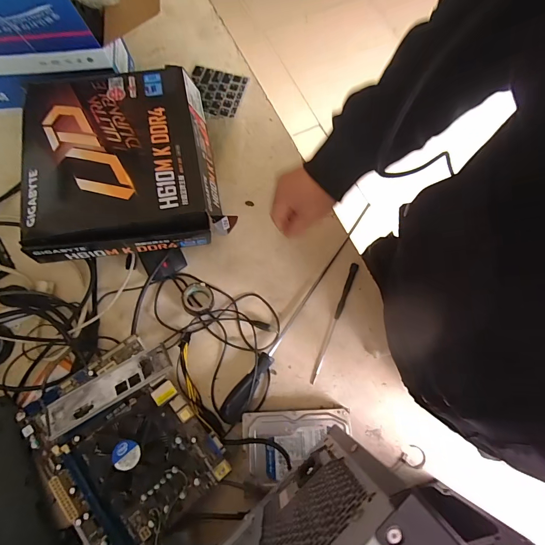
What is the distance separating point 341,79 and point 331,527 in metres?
1.751

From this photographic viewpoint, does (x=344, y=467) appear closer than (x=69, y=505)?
Yes

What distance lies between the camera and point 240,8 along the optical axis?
1.521 metres

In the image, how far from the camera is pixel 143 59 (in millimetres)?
595

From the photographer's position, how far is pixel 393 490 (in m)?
0.153

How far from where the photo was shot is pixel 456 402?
0.914ft

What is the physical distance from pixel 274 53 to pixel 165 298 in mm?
1485

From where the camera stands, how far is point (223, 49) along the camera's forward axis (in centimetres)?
61.9

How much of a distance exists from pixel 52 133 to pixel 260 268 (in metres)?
0.329

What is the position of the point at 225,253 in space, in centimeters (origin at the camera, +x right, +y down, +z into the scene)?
(-7.3, -3.0, 52.8)

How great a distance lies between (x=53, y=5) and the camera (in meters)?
0.391

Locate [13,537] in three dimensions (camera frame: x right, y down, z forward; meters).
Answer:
(-0.293, 0.299, 0.385)

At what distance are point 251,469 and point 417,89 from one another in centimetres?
47.9

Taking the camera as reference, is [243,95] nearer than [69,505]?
No

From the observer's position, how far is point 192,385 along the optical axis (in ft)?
1.551

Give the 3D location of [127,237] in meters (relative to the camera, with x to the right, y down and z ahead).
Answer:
(-0.183, -0.044, 0.432)

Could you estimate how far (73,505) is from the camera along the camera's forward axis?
1.245ft

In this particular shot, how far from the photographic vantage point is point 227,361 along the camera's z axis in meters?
0.487

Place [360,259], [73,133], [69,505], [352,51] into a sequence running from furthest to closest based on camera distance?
[352,51] > [360,259] > [73,133] > [69,505]

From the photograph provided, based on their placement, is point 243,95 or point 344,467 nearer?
point 344,467

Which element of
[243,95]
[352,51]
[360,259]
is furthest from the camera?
[352,51]

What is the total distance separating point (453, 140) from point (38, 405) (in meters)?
0.600

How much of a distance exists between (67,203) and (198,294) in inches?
8.08
